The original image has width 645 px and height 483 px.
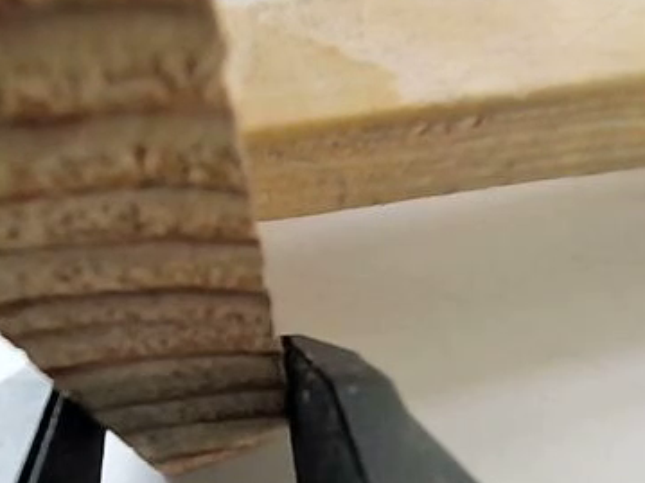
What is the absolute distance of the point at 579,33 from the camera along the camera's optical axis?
10.8cm

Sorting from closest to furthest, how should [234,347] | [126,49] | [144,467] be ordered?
[126,49]
[234,347]
[144,467]

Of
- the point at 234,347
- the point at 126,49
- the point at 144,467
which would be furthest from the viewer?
the point at 144,467

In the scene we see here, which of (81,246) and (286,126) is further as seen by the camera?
(286,126)

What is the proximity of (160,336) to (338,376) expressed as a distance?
0.026 m

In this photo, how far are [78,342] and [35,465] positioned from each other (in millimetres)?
15

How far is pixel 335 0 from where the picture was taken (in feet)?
0.357

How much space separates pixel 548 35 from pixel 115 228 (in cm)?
8.6

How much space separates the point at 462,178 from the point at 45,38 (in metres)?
0.080

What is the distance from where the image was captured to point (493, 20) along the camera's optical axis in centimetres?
10.8

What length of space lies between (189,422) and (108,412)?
14 mm

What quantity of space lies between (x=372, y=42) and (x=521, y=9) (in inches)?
1.12

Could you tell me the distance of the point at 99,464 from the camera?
0.251 feet

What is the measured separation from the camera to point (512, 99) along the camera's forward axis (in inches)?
3.84

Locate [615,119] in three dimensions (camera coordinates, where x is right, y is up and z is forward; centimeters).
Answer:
(4.8, 2.0, 10.8)

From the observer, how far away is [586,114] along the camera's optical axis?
0.344 feet

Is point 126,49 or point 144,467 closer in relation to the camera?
point 126,49

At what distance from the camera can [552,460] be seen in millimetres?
101

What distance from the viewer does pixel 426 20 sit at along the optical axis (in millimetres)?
107

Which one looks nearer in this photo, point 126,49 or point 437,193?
point 126,49

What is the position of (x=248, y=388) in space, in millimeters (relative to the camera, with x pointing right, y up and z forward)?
(-11, -22, 78)

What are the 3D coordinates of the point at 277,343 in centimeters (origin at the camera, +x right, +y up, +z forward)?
(-0.6, -1.4, 7.2)

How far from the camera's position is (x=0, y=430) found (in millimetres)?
58
